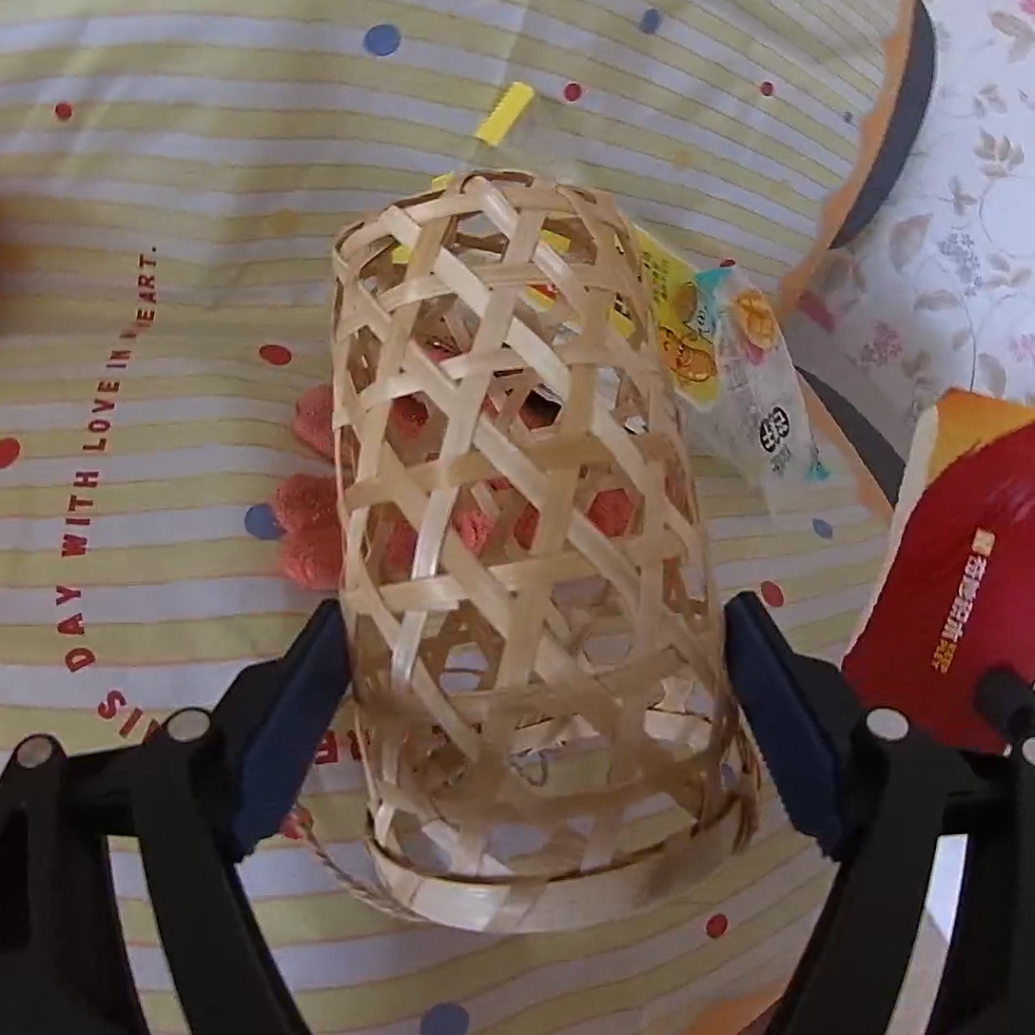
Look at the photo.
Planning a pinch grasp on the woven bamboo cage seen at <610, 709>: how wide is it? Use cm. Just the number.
6
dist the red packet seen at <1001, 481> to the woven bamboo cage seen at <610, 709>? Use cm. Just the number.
17
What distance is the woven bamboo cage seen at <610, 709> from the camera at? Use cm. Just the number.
9
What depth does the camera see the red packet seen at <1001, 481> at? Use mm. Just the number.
157
